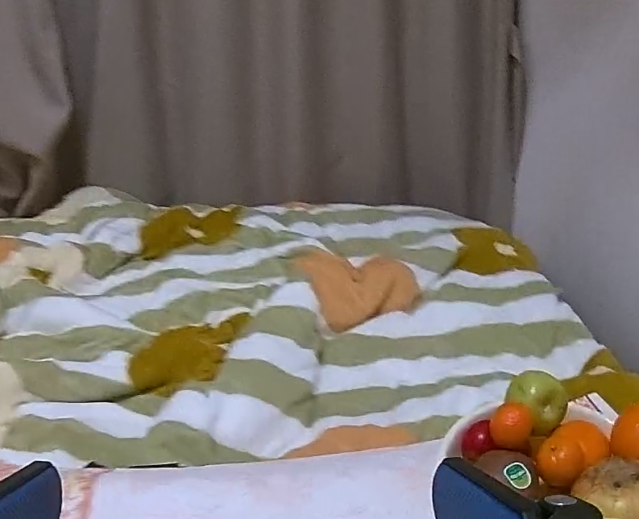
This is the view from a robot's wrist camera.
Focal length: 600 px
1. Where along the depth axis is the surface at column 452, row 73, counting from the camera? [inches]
58.8 in
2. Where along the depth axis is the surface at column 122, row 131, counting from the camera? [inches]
55.4 in
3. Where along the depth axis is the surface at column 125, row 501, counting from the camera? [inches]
16.0 in
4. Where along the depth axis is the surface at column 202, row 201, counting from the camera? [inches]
61.3 in
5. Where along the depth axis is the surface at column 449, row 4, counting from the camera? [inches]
55.0 in
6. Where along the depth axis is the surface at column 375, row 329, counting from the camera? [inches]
39.0 in
